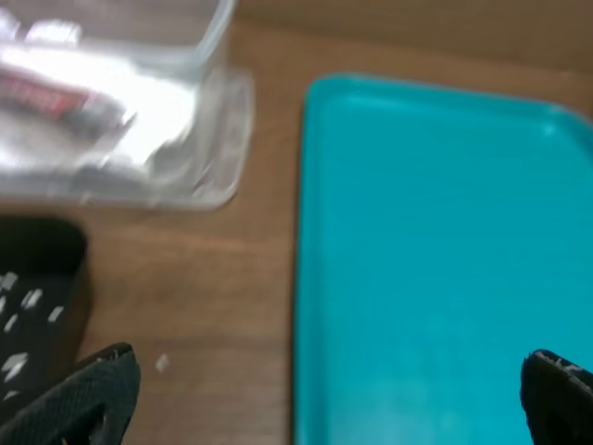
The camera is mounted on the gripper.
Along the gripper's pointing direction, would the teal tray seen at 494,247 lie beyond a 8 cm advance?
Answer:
Yes
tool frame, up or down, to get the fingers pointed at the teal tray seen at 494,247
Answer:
Down
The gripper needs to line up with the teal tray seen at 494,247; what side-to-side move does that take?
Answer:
11.6 cm to the right
